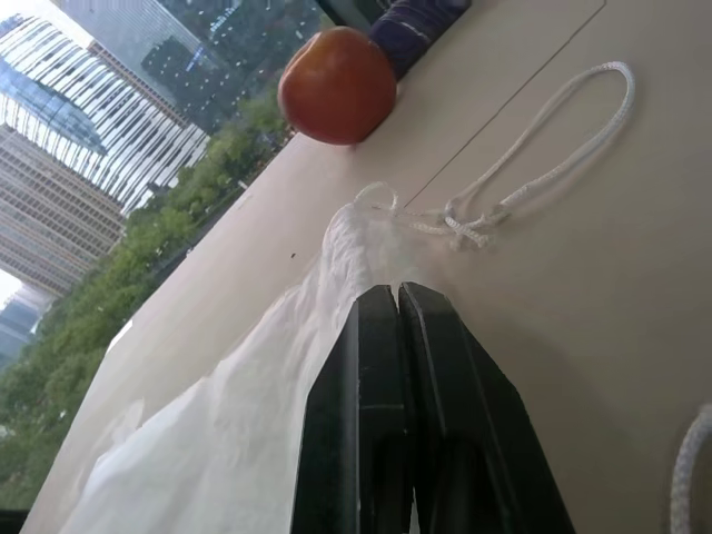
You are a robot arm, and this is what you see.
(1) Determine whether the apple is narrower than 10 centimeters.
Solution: Yes.
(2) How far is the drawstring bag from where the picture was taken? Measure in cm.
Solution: 18 centimeters from the camera.
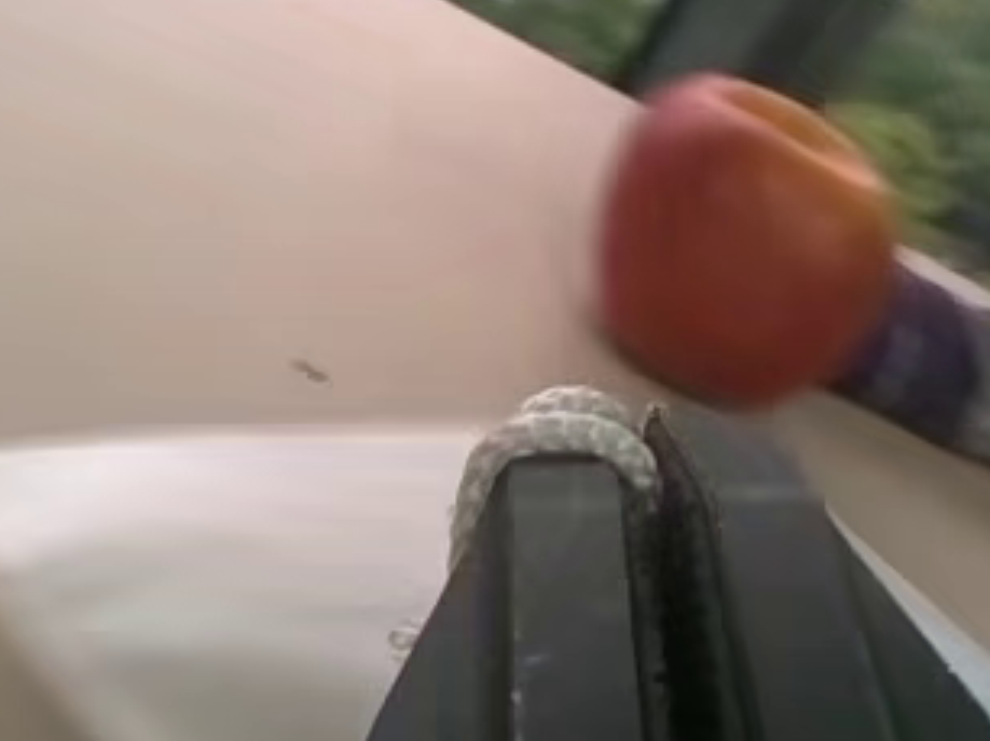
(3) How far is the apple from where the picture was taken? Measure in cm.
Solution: 32 centimeters from the camera.
